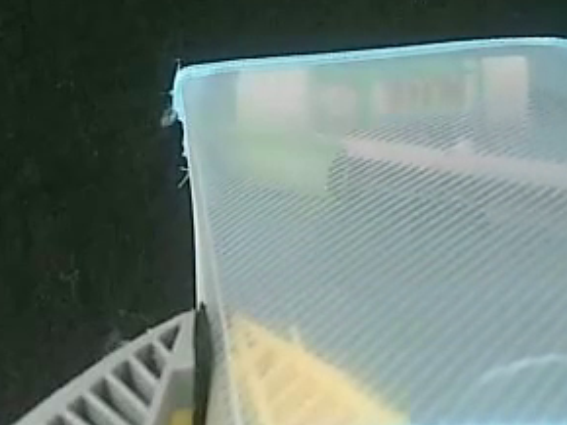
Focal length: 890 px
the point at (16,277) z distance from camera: 37 cm
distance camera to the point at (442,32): 38 cm
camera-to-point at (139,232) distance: 37 cm
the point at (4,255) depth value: 37 cm
